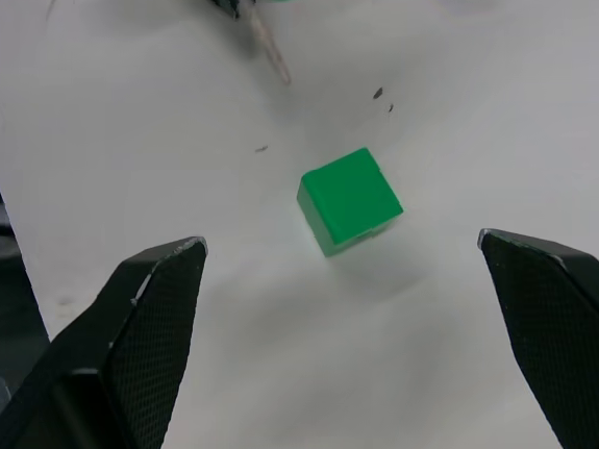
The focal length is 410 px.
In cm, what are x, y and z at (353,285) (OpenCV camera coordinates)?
(2.2, 2.5, 16.5)

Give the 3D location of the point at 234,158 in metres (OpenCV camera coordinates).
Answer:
(-0.028, -0.028, 0.176)

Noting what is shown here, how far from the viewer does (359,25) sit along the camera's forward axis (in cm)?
19.8

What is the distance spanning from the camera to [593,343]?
0.208 ft

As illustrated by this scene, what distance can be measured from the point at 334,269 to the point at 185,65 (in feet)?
0.373

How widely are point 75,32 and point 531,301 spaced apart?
0.209m

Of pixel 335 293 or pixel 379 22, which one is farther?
pixel 379 22

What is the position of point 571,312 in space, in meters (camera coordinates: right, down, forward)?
(0.046, 0.015, 0.068)

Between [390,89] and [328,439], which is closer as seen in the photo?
[328,439]

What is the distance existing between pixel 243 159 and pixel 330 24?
0.272 feet

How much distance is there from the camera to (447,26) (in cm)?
20.3

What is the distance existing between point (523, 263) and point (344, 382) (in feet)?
0.284

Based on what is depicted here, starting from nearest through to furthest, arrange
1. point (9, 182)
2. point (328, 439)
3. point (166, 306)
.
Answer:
point (166, 306) < point (328, 439) < point (9, 182)

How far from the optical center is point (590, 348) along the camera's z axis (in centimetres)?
6.4

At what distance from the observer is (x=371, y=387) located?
146 millimetres

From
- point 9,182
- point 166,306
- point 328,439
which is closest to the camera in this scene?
point 166,306

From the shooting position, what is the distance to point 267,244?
16.7 centimetres

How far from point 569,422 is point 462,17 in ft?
0.655

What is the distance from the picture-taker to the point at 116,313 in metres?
0.063

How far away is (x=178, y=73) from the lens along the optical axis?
0.600 feet

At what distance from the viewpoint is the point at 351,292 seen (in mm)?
164

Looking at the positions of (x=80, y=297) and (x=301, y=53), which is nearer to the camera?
(x=80, y=297)
